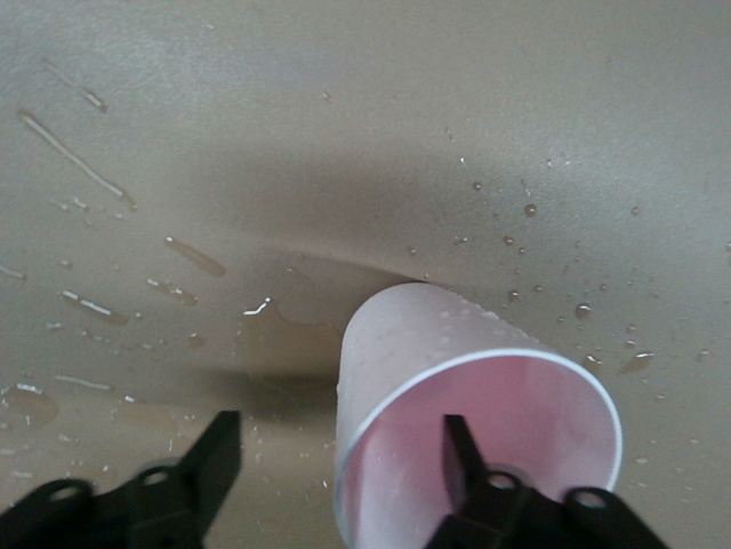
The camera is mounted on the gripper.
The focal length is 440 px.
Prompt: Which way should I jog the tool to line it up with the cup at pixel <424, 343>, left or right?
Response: right

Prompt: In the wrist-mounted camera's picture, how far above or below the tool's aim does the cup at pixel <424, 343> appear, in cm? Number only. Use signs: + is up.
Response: 5.0

